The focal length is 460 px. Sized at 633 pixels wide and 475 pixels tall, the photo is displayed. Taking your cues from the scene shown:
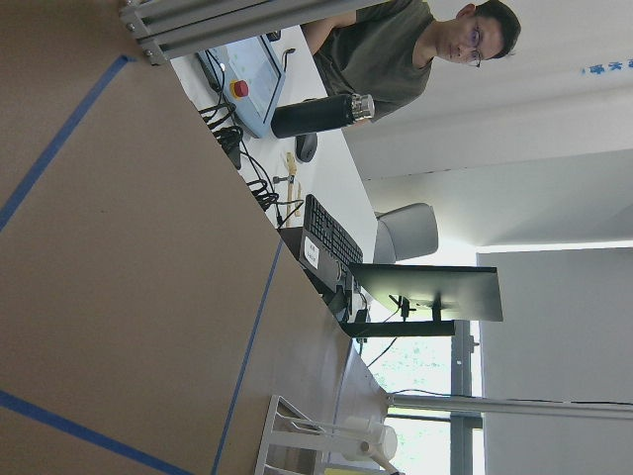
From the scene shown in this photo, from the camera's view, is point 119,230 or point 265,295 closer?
point 119,230

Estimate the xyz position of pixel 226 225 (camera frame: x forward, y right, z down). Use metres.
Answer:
(0.659, -0.129, -0.022)

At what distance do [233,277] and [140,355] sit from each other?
20.0 cm

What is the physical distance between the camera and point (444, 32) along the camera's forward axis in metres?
1.584

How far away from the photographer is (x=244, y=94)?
839mm

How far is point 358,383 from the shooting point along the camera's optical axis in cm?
114.9

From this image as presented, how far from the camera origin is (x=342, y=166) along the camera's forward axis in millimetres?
1470

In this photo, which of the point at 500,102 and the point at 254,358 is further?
the point at 500,102

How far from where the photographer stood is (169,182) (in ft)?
1.813

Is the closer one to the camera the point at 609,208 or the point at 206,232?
the point at 206,232

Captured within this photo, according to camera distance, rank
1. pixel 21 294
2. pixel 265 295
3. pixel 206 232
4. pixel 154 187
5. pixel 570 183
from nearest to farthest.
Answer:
pixel 21 294 → pixel 154 187 → pixel 206 232 → pixel 265 295 → pixel 570 183

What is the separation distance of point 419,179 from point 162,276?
2022 millimetres

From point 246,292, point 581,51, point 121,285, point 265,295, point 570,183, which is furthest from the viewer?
point 581,51

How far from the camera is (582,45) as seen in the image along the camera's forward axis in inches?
92.89

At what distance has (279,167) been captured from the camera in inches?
41.48

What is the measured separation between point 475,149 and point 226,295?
197.0 centimetres

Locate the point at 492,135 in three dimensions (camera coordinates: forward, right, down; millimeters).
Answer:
(2311, 880, -528)

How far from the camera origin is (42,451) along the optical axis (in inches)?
15.08

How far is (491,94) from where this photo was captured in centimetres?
233.9

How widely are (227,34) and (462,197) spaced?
7.020 ft

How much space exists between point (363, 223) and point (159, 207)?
1.169m

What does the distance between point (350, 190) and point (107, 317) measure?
1145 millimetres

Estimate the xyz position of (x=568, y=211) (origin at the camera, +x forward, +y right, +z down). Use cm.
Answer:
(238.1, 130.2, -15.0)
